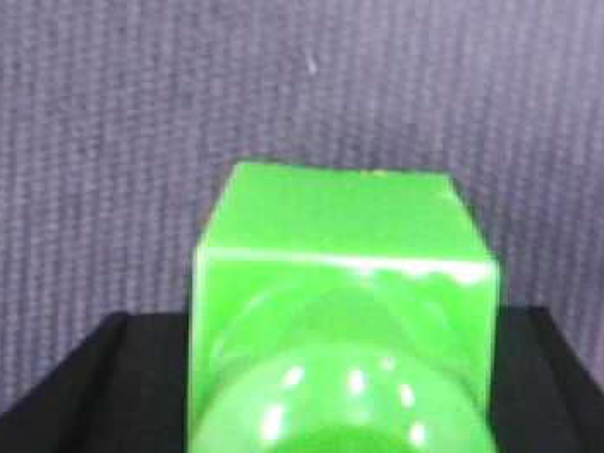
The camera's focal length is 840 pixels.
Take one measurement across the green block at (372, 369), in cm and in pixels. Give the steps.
Actual span ≈ 3.0 cm
Edges: (191, 369), (489, 369)
Apparent span = 489 - 191 = 298 px
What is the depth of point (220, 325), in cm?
8.5
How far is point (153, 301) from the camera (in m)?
0.129
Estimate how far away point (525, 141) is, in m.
0.120
